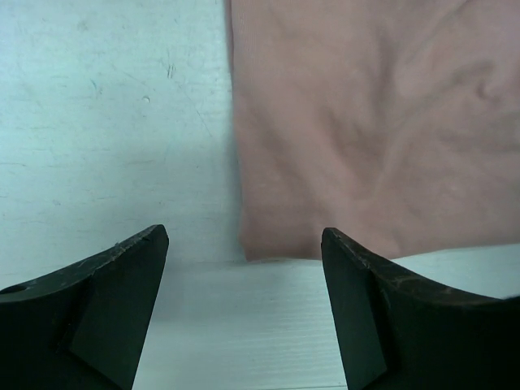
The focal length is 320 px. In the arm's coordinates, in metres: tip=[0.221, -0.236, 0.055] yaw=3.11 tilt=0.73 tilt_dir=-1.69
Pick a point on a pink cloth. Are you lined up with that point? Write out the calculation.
Pink cloth: at (376, 115)
Spot straight below the gripper: (240, 218)
Error right in the image ≈ 0.074 m
Error up in the image ≈ 0.057 m
Image right, in the arm's axes = (cos(yaw), sin(yaw)) = (cos(3.11), sin(3.11)) = (-1.000, 0.032)
Image up, in the arm's axes = (-sin(yaw), cos(yaw)) = (-0.032, -1.000)
Move = error right · image right + error up · image up = 0.074 · (-1.000, 0.032) + 0.057 · (-0.032, -1.000) = (-0.076, -0.055) m
New position = tip + move = (0.221, -0.236) + (-0.076, -0.055) = (0.145, -0.291) m
Distance to move = √((-0.076)² + (-0.055)²) = 0.094 m
Lined up (within 0.02 m)? 0.094 ≥ 0.02, so no
